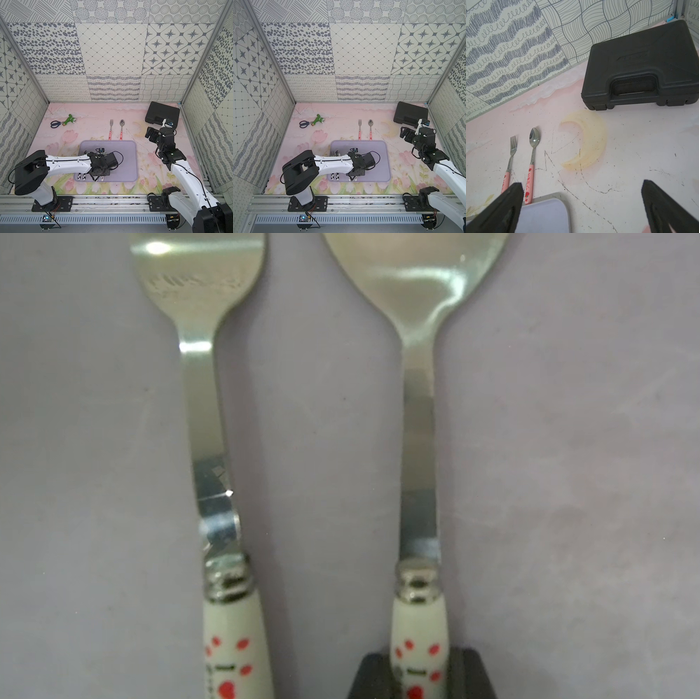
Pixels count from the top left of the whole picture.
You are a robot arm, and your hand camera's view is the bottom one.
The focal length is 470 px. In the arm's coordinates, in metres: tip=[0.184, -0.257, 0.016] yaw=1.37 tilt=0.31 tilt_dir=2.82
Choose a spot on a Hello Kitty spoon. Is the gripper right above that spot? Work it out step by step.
Hello Kitty spoon: pixel (419, 439)
Spot straight below the gripper: (420, 679)
Offset right in the picture ~ 0.000 m
Offset up in the picture ~ 0.047 m
Picture right, in the arm's axes = (cos(yaw), sin(yaw)) = (cos(1.37), sin(1.37)) = (0.199, 0.980)
Picture up, in the arm's axes = (-sin(yaw), cos(yaw)) = (-0.980, 0.199)
Move = offset right * picture right + offset up * picture up = 0.000 * (0.199, 0.980) + 0.047 * (-0.980, 0.199) = (-0.046, 0.009) m
New position = tip + move = (0.184, -0.257) + (-0.046, 0.009) = (0.138, -0.248) m
Length of the move = sqrt((-0.046)**2 + 0.009**2) = 0.047 m
Lined up (within 0.02 m)? 0.047 >= 0.02, so no
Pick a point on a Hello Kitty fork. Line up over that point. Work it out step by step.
Hello Kitty fork: pixel (208, 439)
Spot straight below the gripper: (420, 679)
Offset right in the picture ~ -0.039 m
Offset up in the picture ~ 0.047 m
Picture right, in the arm's axes = (cos(yaw), sin(yaw)) = (cos(1.37), sin(1.37)) = (0.199, 0.980)
Picture up, in the arm's axes = (-sin(yaw), cos(yaw)) = (-0.980, 0.199)
Move = offset right * picture right + offset up * picture up = -0.039 * (0.199, 0.980) + 0.047 * (-0.980, 0.199) = (-0.054, -0.029) m
New position = tip + move = (0.184, -0.257) + (-0.054, -0.029) = (0.130, -0.286) m
Length of the move = sqrt((-0.054)**2 + (-0.029)**2) = 0.061 m
Lined up to begin with (within 0.02 m)? 0.061 >= 0.02, so no
